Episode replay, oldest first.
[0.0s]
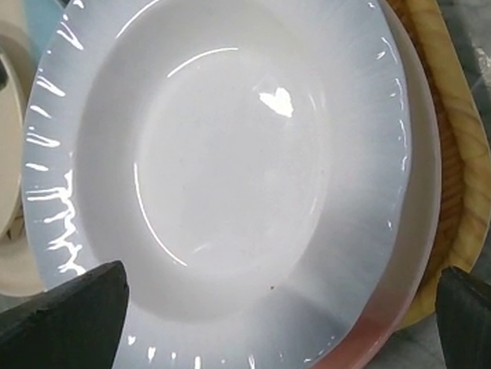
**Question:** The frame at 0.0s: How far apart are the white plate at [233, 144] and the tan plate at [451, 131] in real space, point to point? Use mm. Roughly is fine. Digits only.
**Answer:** 86

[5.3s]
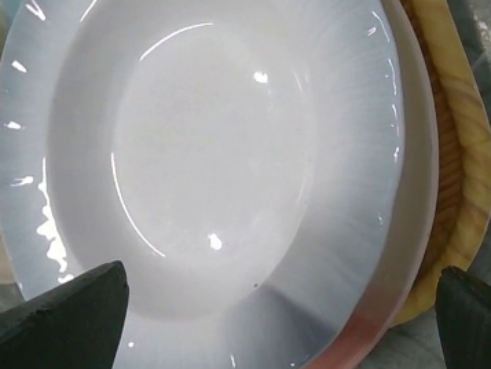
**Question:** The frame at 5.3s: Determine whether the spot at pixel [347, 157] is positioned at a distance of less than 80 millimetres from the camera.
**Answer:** Nope.

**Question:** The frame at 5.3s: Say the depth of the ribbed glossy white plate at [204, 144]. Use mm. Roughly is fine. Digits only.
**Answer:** 221

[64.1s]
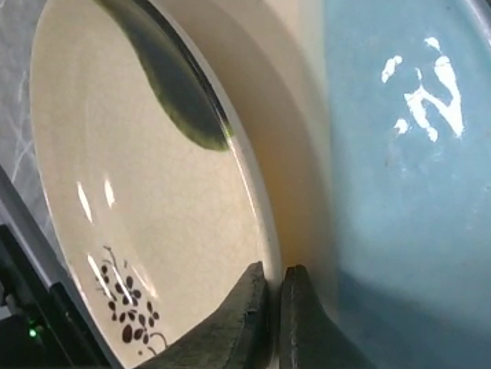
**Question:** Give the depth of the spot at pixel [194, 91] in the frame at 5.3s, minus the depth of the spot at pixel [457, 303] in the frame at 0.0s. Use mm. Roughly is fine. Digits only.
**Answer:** 99

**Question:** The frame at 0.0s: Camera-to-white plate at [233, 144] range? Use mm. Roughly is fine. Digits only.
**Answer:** 223

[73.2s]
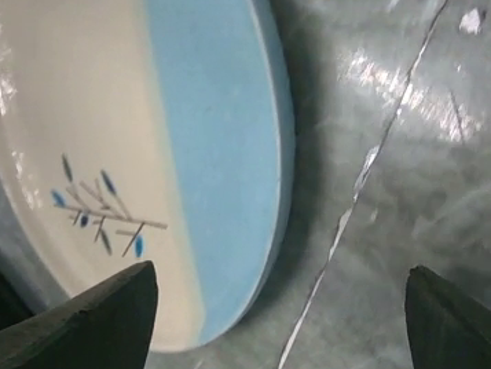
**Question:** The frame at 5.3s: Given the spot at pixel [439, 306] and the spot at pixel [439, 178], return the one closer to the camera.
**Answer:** spot at pixel [439, 306]

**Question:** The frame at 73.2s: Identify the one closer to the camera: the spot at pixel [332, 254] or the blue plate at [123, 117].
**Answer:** spot at pixel [332, 254]

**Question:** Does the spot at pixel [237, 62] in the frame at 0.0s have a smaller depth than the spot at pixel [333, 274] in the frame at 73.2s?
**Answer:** Nope.

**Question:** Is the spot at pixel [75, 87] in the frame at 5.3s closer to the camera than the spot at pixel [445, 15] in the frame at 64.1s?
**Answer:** Nope.

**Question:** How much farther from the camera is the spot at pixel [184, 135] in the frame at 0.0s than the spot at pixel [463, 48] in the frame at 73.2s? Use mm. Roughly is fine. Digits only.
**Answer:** 106

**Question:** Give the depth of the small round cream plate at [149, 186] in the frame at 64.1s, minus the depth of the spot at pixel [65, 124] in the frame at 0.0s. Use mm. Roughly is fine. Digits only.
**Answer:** -43

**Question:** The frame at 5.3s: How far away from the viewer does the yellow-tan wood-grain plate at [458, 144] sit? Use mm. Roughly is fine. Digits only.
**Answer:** 170

